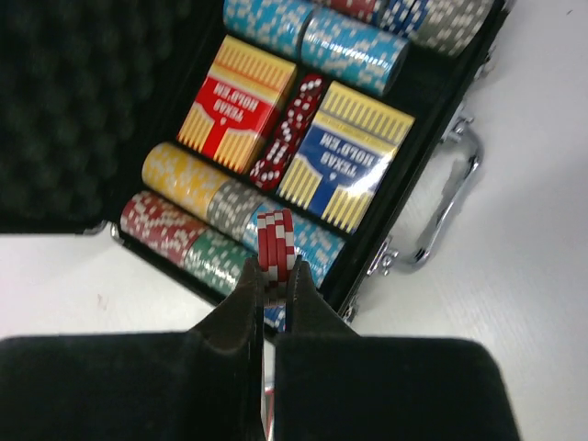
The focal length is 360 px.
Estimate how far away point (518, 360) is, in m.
0.26
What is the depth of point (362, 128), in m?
0.26
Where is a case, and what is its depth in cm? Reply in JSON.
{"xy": [103, 75], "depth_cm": 24.9}
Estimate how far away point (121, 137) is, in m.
0.29
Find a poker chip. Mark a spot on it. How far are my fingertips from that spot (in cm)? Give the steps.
Where the fingertips would meet: at (281, 270), depth ≈ 14.9 cm
Poker chip: at (153, 220), depth ≈ 28.3 cm
Forward = object depth − fingertip depth = 28.3 − 14.9 = 13.4 cm
Right of the fingertips ≈ -10.6 cm
Down from the fingertips ≈ -2.1 cm
Distance = √(forward² + right² + down²) = √(13.4² + (-10.6)² + (-2.1)²) = 17.2 cm
